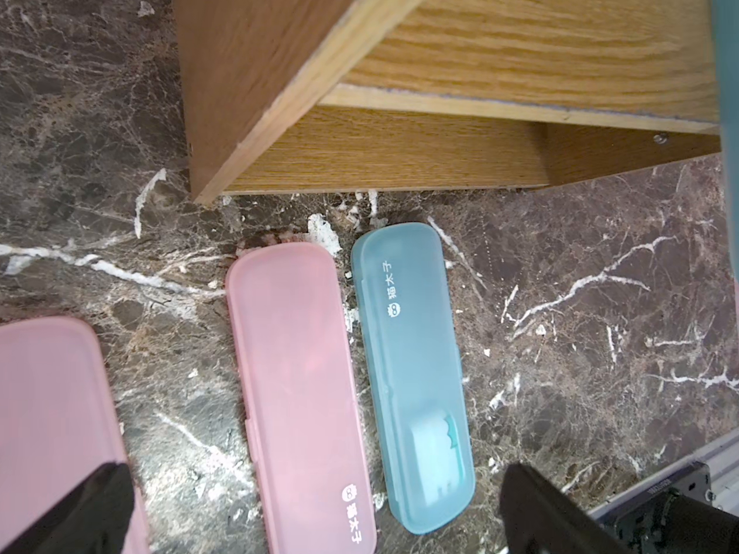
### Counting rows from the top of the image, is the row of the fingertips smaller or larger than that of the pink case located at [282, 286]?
The row number is larger for the fingertips.

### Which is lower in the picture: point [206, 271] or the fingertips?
The fingertips are lower in the picture.

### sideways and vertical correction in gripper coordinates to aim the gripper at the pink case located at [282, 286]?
Shift 2.1 centimeters to the left and 3.9 centimeters down.

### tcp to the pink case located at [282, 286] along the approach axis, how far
Still 15.6 centimeters.

